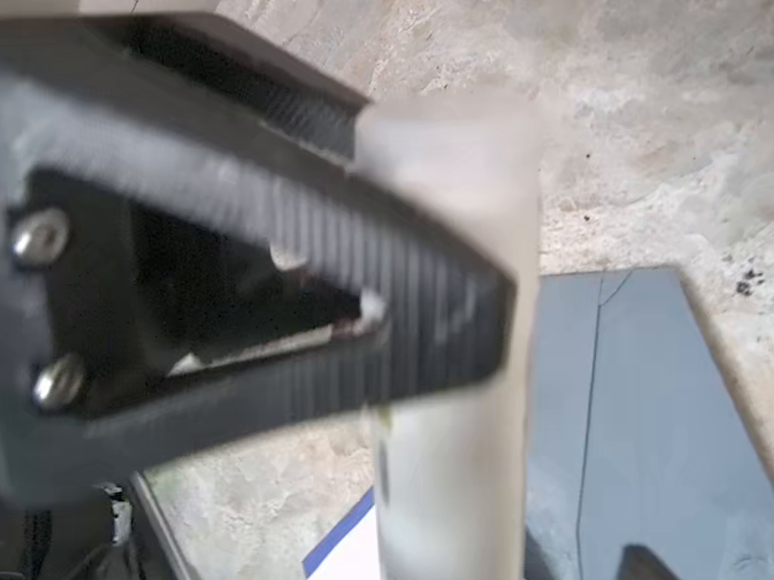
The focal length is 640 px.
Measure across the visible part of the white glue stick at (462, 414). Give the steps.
True size ≈ 2.2 cm
Opposite edges: (377, 414), (526, 414)
Apparent size = 526 − 377 = 149 px
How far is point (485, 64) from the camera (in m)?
0.394
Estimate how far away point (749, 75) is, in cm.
29.4
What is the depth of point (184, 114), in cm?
8.4
